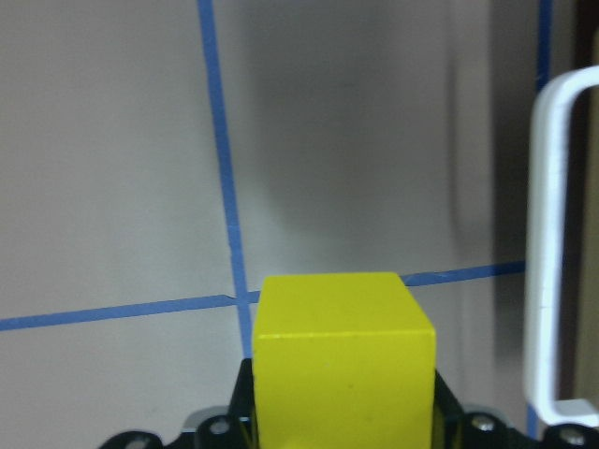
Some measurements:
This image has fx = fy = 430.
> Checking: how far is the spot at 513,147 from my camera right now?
13.2in.
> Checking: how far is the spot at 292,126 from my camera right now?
12.7in.
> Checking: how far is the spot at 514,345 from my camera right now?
14.7in.
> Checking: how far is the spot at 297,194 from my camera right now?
13.1in.
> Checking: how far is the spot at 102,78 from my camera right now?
12.1in.
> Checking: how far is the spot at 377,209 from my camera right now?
13.4in.
